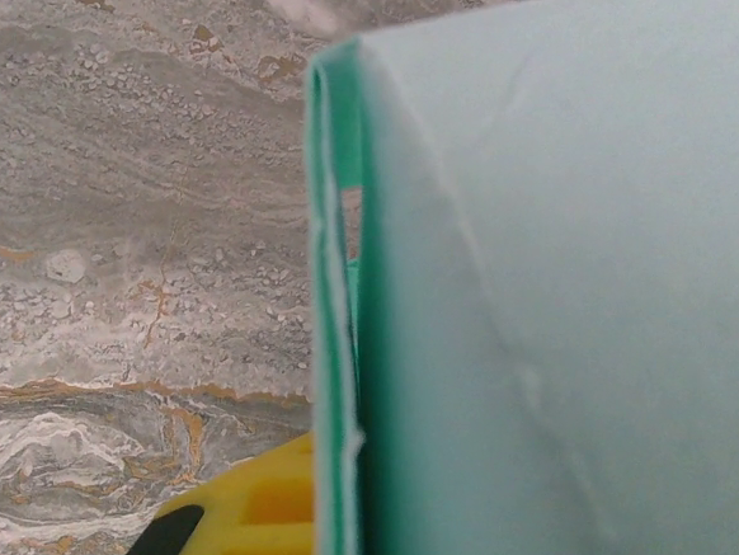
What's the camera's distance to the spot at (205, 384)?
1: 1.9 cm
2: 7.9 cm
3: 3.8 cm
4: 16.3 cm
4: 16.3 cm
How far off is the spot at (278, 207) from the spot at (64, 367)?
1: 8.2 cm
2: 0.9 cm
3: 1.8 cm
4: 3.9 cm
1: 8.2 cm
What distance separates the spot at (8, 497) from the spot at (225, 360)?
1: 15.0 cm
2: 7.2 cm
2: 7.2 cm
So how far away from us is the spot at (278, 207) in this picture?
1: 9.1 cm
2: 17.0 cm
2: 17.0 cm
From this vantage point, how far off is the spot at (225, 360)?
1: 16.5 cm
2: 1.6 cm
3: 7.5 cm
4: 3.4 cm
1: 16.5 cm
